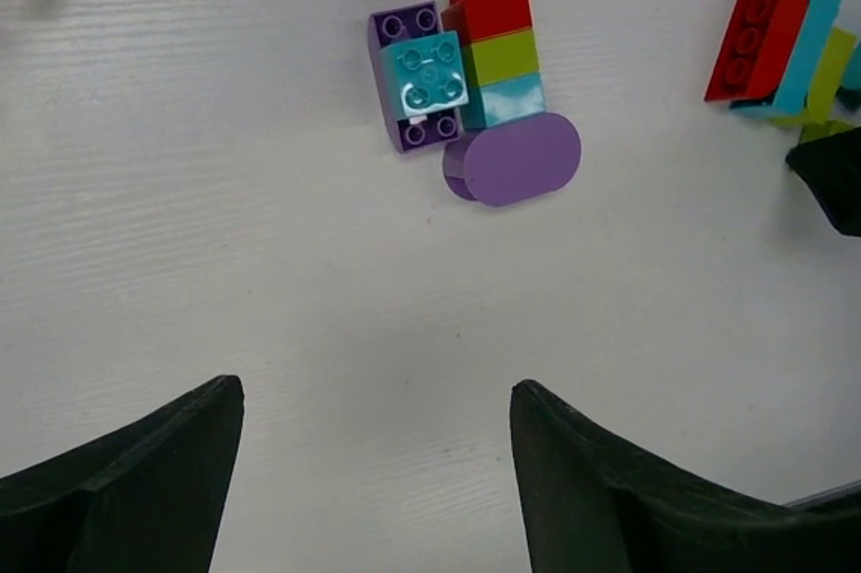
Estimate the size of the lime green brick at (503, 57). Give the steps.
True size ≈ 3.5 cm
Edge pixels: (464, 67), (536, 50)
Size in pixels = √((536 − 464)² + (67 − 50)²) = 74 px
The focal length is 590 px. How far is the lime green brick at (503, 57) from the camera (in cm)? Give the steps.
Distance from the camera = focal length × true size ÷ size in pixels = 590 × 3.5 ÷ 74 = 27.9 cm
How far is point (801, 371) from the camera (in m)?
0.41
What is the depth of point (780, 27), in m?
0.30
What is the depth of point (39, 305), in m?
0.28
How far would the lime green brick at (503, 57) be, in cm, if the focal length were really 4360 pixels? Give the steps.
Distance from the camera = focal length × true size ÷ size in pixels = 4360 × 3.5 ÷ 74 = 206.2 cm
